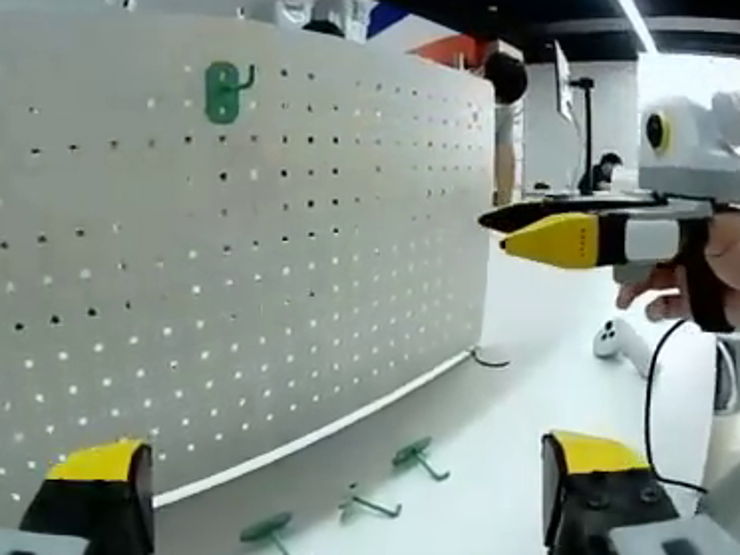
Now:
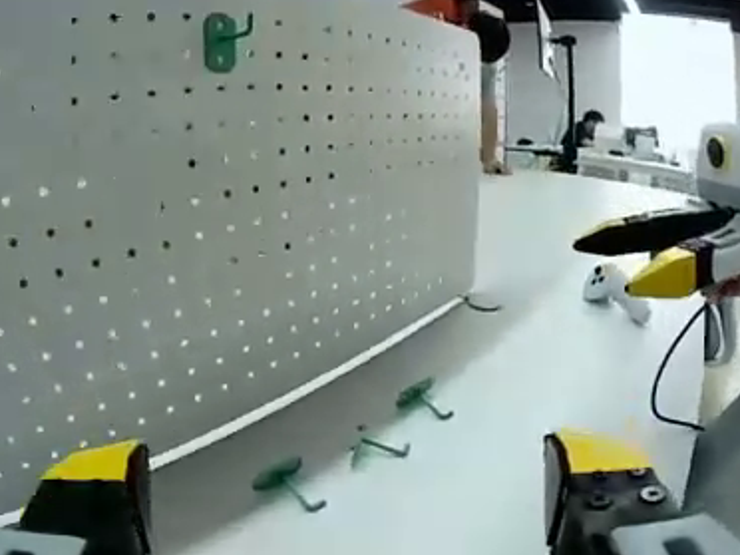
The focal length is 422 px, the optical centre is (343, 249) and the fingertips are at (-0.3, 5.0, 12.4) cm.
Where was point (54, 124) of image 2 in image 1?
[59, 170]
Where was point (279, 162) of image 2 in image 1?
[282, 216]
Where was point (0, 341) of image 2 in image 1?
out of view
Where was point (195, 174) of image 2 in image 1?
[196, 226]
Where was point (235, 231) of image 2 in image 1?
[234, 286]
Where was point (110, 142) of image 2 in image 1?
[113, 190]
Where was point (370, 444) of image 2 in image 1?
[361, 503]
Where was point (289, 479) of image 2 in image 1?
[277, 533]
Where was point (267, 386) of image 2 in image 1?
[262, 438]
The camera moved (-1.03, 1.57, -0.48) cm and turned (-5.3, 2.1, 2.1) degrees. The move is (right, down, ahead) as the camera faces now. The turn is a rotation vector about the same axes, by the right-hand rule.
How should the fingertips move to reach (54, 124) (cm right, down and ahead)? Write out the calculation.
Match in image 1: (59, 170)
Lens distortion: too large to triangulate
Depth: about 19.9 cm
Right of the camera: about -17.1 cm
Down from the camera: about -7.4 cm
From the fingertips = (right, down, depth) - fingertips = (-17.1, -7.4, 19.9) - (-0.3, 5.0, 12.4) = (-16.8, -12.4, 7.5) cm
Would the fingertips close on that exact spot? no
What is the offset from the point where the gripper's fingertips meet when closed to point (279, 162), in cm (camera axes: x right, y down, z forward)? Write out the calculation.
Match in image 1: (282, 216)
Lens distortion: too large to triangulate
Depth: about 32.3 cm
Right of the camera: about -5.0 cm
Down from the camera: about -6.8 cm
From the fingertips = (right, down, depth) - fingertips = (-5.0, -6.8, 32.3) - (-0.3, 5.0, 12.4) = (-4.7, -11.8, 19.9) cm
Would the fingertips close on that exact spot? no
